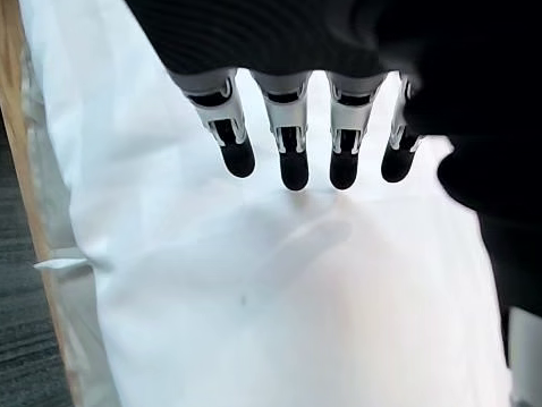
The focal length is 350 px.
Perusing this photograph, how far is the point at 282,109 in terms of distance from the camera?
13.6 cm

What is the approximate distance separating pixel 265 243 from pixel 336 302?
53mm

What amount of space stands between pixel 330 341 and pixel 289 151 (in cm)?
10.9

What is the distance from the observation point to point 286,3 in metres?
0.064

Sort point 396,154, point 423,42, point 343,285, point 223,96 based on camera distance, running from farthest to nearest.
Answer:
point 343,285 → point 396,154 → point 223,96 → point 423,42

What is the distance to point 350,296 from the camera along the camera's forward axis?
0.645 feet

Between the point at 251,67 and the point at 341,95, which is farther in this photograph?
the point at 341,95

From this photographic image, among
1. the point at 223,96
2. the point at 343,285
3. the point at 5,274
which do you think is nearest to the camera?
the point at 223,96

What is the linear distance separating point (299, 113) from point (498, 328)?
185 mm

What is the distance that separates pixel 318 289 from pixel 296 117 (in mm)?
101

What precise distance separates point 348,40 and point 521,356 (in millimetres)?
69

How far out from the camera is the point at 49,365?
2.386 feet

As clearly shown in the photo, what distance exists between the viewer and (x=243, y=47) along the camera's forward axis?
0.259 feet

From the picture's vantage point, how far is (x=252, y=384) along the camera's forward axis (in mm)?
188

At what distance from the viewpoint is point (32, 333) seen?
2.392 feet

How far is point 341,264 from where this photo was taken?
19.9 cm

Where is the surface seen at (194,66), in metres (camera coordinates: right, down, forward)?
(-0.017, -0.031, 0.089)

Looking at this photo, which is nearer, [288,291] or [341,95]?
[341,95]

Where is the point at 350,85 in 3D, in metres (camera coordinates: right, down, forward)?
(0.026, -0.037, 0.115)

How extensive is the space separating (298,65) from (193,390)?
179mm

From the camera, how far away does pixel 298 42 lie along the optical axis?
0.246 feet

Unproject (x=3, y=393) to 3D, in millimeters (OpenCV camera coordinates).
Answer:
(-481, 348, 670)

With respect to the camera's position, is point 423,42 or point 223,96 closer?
point 423,42
